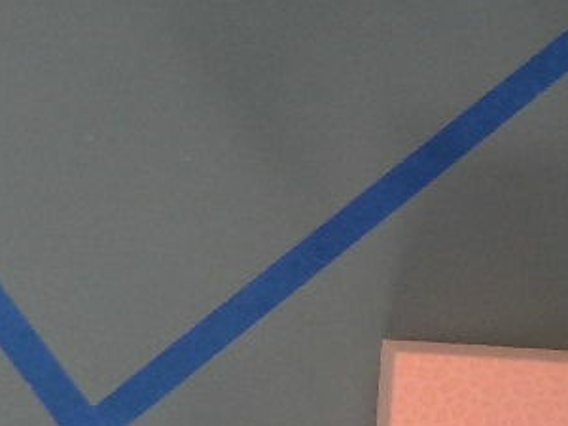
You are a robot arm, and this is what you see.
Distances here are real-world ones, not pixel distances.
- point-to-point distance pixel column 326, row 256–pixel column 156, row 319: 51 mm
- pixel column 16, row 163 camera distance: 259 mm
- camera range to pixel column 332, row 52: 256 mm
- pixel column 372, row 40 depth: 256 mm
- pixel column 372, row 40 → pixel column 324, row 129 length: 30 mm
